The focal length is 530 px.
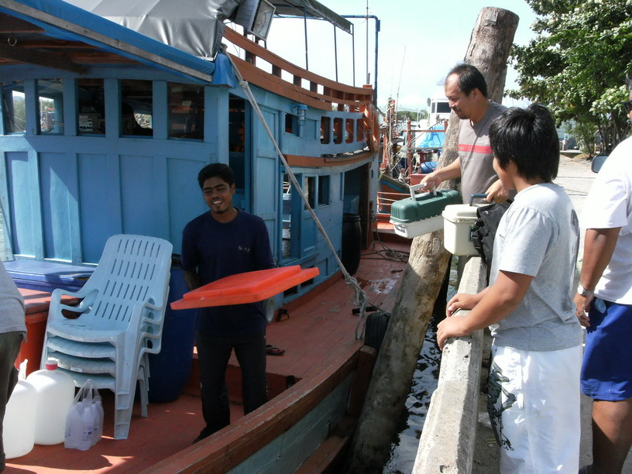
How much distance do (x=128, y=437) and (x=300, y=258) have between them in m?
3.10

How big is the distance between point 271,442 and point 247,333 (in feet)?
2.44

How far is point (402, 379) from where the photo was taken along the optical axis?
170 inches

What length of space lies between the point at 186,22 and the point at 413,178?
17.3 meters

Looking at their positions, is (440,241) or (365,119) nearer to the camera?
(440,241)

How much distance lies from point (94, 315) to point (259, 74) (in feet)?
8.61

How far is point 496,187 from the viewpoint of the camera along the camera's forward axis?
294cm

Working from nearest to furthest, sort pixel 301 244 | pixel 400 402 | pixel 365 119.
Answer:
pixel 400 402, pixel 301 244, pixel 365 119

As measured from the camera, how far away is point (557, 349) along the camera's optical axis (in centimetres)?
187

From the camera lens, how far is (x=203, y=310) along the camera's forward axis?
334 cm

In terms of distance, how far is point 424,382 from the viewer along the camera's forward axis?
23.3ft

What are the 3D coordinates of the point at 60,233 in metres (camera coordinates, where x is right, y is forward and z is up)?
(-2.41, 5.01, 0.03)

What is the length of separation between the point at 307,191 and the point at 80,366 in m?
3.74

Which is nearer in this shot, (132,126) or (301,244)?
(132,126)

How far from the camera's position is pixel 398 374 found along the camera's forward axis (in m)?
4.30

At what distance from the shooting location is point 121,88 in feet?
15.5

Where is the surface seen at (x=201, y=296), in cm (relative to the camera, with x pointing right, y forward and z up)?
(-64, 297, -33)

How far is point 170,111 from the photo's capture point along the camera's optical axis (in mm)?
4645

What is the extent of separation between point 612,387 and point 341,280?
5.14 meters

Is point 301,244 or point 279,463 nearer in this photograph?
point 279,463

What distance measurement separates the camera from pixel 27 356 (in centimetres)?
389

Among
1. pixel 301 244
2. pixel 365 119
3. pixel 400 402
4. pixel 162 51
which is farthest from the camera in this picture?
pixel 365 119

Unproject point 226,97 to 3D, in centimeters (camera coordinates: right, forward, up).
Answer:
(-76, 454, 119)
